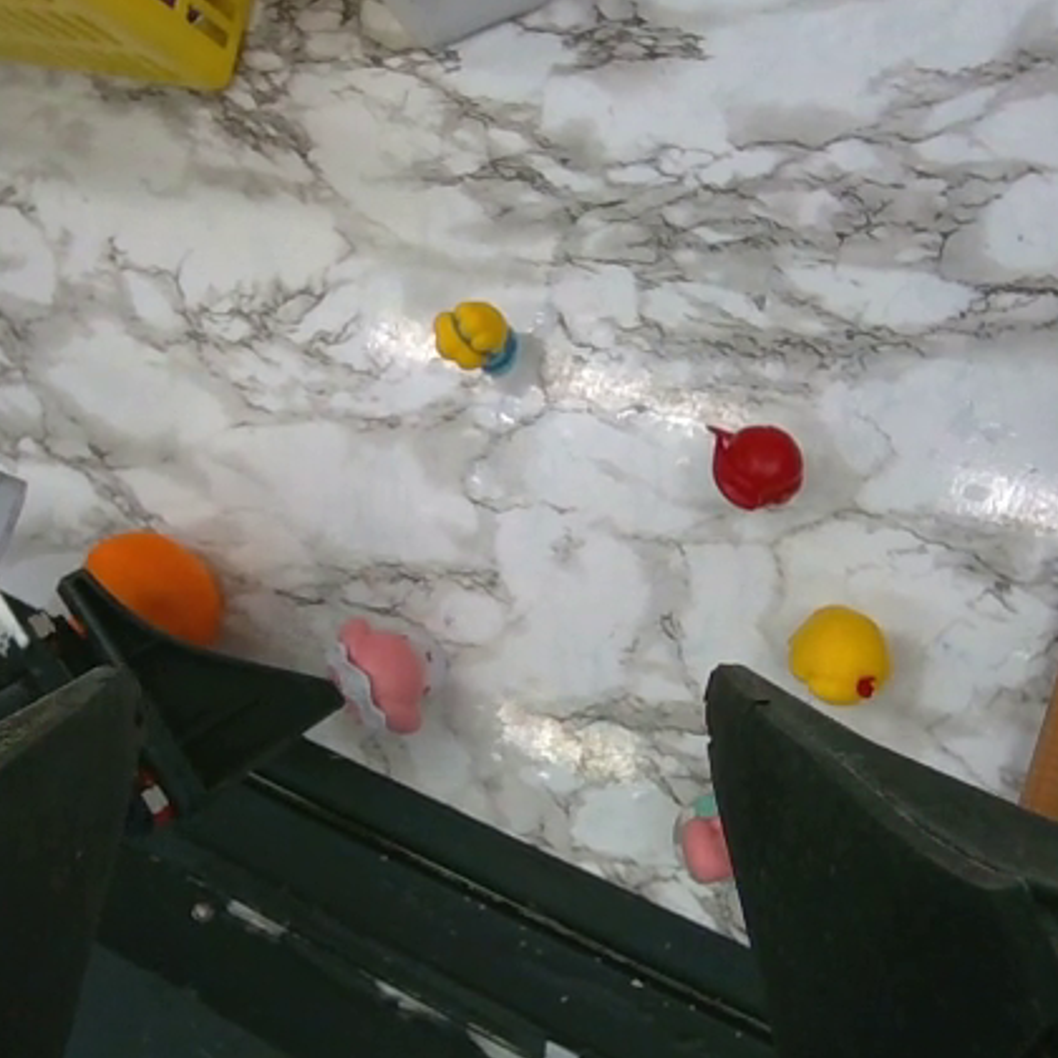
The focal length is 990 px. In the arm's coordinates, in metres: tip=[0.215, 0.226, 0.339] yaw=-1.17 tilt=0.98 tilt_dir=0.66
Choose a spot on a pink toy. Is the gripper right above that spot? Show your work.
Pink toy: at (706, 850)
Spot straight below the gripper: (699, 640)
Error right in the picture ≈ 0.008 m
Error up in the picture ≈ -0.082 m
Picture right, in the arm's axes = (cos(yaw), sin(yaw)) = (cos(-1.17), sin(-1.17)) = (0.390, -0.921)
Picture up, in the arm's axes = (-sin(yaw), cos(yaw)) = (0.921, 0.390)
Move = error right * picture right + error up * picture up = 0.008 * (0.390, -0.921) + (-0.082) * (0.921, 0.390) = (-0.072, -0.039) m
Target = tip + move = (0.215, 0.226) + (-0.072, -0.039) = (0.143, 0.187) m
Length of the move = sqrt((-0.072)^2 + (-0.039)^2) = 0.082 m
Lined up (within 0.02 m)? 0.082 >= 0.02, so no
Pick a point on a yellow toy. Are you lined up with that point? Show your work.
Yellow toy: at (840, 648)
Spot straight below the gripper: (699, 640)
Error right in the picture ≈ 0.060 m
Error up in the picture ≈ -0.003 m
Picture right, in the arm's axes = (cos(yaw), sin(yaw)) = (cos(-1.17), sin(-1.17)) = (0.390, -0.921)
Picture up, in the arm's axes = (-sin(yaw), cos(yaw)) = (0.921, 0.390)
Move = error right * picture right + error up * picture up = 0.060 * (0.390, -0.921) + (-0.003) * (0.921, 0.390) = (0.021, -0.056) m
Target = tip + move = (0.215, 0.226) + (0.021, -0.056) = (0.236, 0.170) m
Length of the move = sqrt(0.021^2 + (-0.056)^2) = 0.060 m
Lined up (within 0.02 m)? 0.060 >= 0.02, so no
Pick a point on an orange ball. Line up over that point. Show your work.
Orange ball: at (152, 573)
Spot straight below the gripper: (699, 640)
Error right in the picture ≈ -0.256 m
Error up in the picture ≈ 0.036 m
Picture right, in the arm's axes = (cos(yaw), sin(yaw)) = (cos(-1.17), sin(-1.17)) = (0.390, -0.921)
Picture up, in the arm's axes = (-sin(yaw), cos(yaw)) = (0.921, 0.390)
Move = error right * picture right + error up * picture up = -0.256 * (0.390, -0.921) + 0.036 * (0.921, 0.390) = (-0.067, 0.250) m
Target = tip + move = (0.215, 0.226) + (-0.067, 0.250) = (0.148, 0.476) m
Length of the move = sqrt((-0.067)^2 + 0.250^2) = 0.259 m
Lined up to begin with (within 0.02 m)? 0.259 >= 0.02, so no
